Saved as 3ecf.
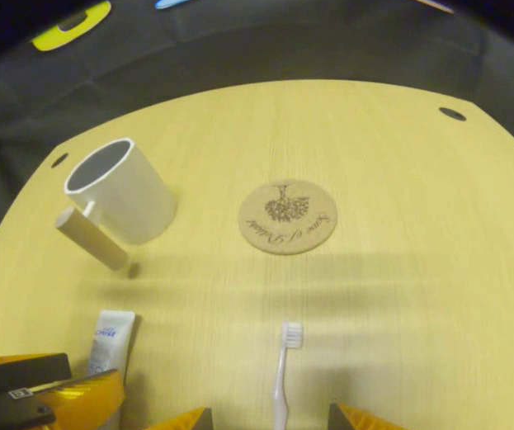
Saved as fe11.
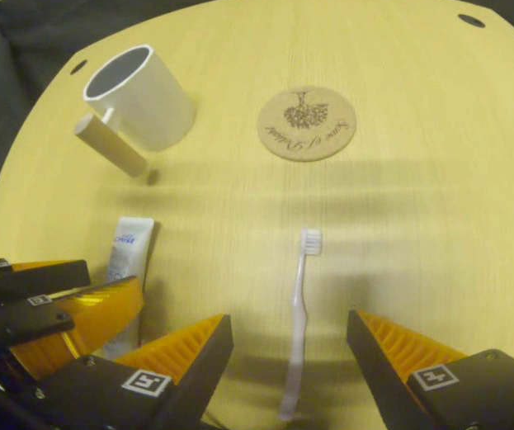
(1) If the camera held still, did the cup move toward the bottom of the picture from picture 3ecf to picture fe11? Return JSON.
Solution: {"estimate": "no"}
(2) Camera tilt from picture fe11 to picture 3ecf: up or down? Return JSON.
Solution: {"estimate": "up"}
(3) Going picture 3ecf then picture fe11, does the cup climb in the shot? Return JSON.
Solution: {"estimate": "yes"}
